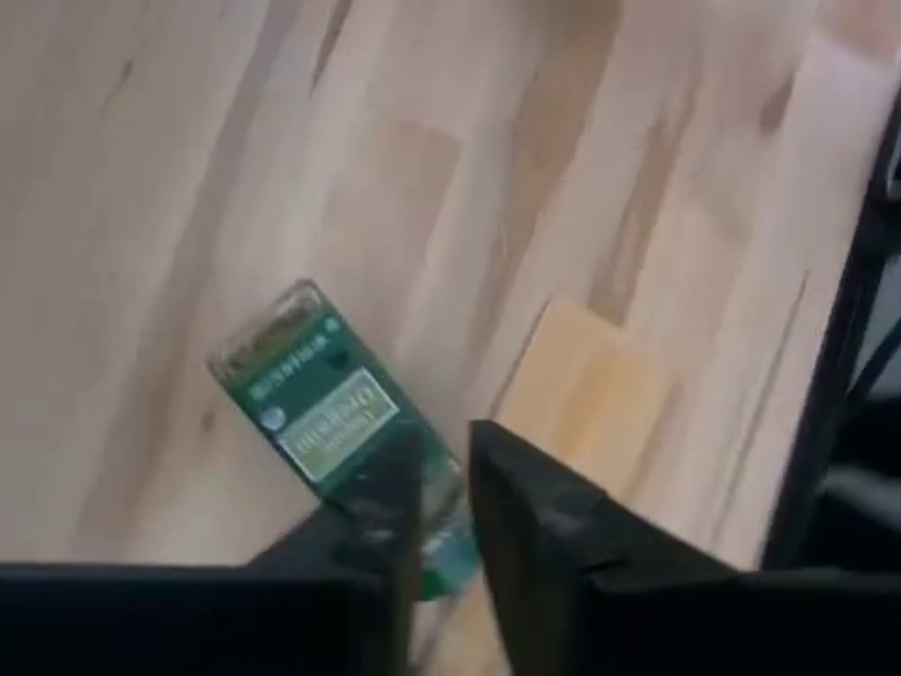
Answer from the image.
1. Approach-axis distance from fingertips to the green-lidded spice jar seen at (323, 399), please.
7.0 cm
2. How far must I translate sideways so my jaws align with the green-lidded spice jar seen at (323, 399)?
2.8 cm to the left
